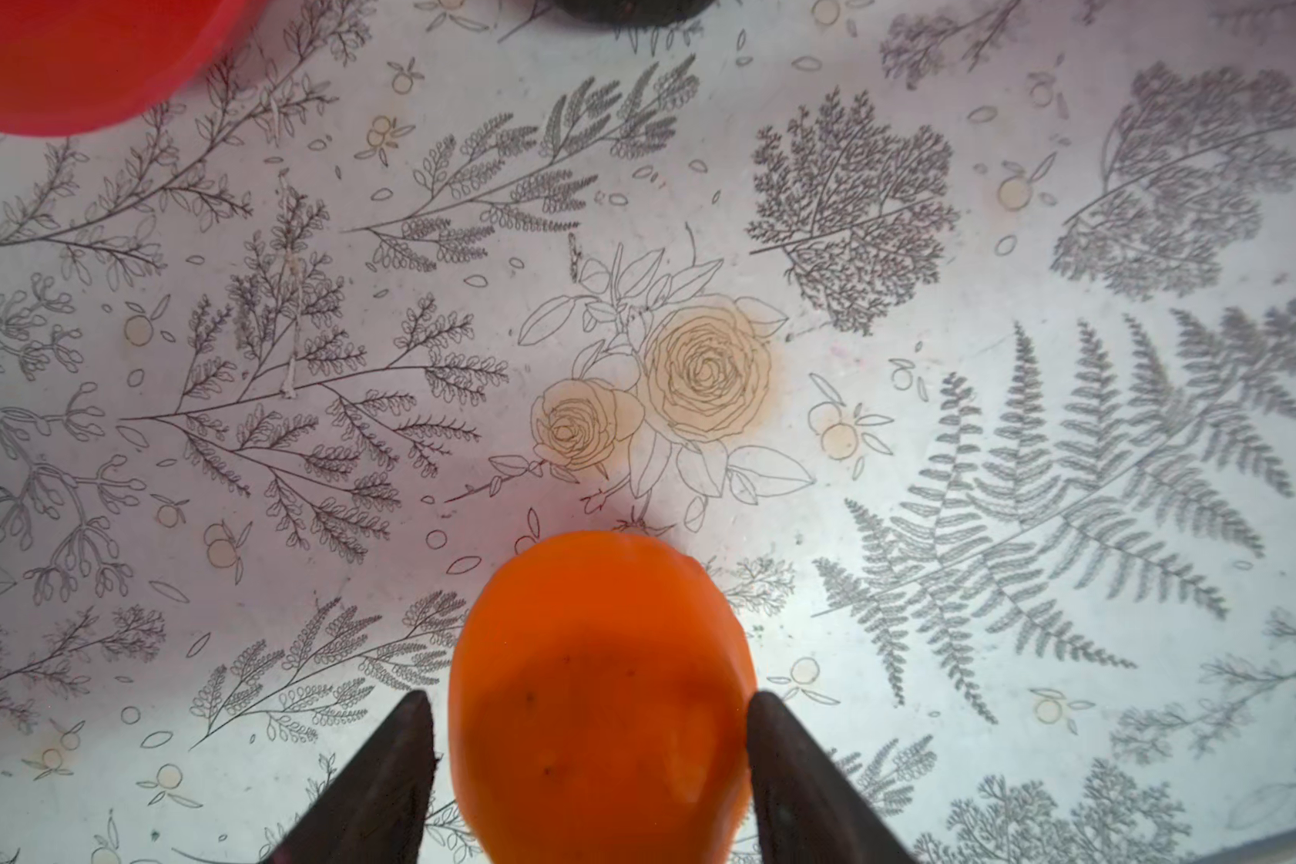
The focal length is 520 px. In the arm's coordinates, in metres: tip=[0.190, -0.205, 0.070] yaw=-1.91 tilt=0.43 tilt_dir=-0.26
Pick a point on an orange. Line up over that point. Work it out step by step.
Orange: at (594, 700)
Where the gripper would land: (588, 720)
Gap right in the picture ~ 0.001 m
Gap up in the picture ~ 0.003 m
Picture right, in the arm's axes = (cos(yaw), sin(yaw)) = (cos(-1.91), sin(-1.91)) = (-0.333, -0.943)
Picture up, in the arm's axes = (-sin(yaw), cos(yaw)) = (0.943, -0.333)
Move = gap right * picture right + gap up * picture up = 0.001 * (-0.333, -0.943) + 0.003 * (0.943, -0.333) = (0.002, -0.002) m
Goal = tip + move = (0.190, -0.205) + (0.002, -0.002) = (0.192, -0.207) m
Length of the move = sqrt(0.002**2 + (-0.002)**2) = 0.003 m
Lined up already (within 0.02 m)? 0.003 < 0.02, so yes
